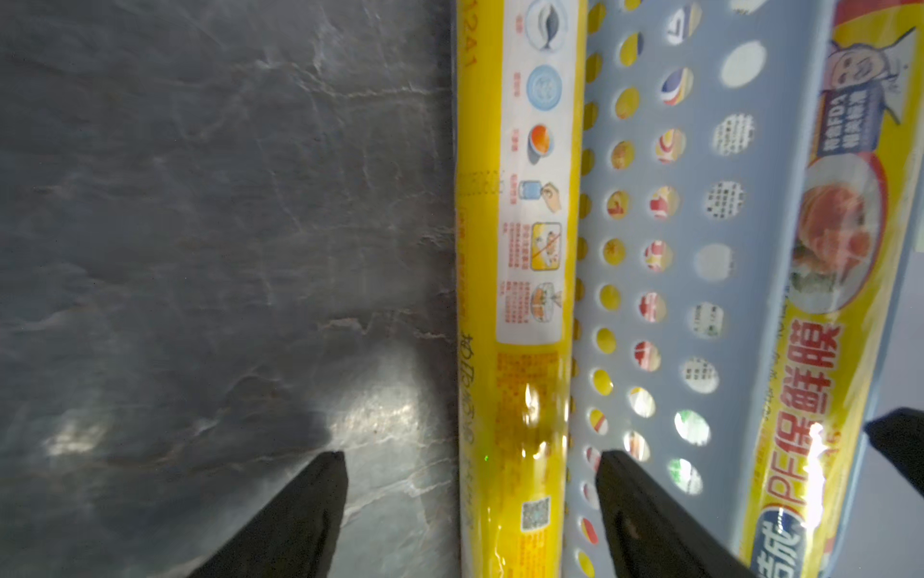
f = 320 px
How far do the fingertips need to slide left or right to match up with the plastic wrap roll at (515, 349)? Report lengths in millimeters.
right 15 millimeters

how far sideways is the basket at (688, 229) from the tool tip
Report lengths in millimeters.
right 61 millimeters

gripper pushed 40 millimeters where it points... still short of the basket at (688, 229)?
no

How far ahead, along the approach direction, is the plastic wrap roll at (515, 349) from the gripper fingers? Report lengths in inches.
about 0.6 inches

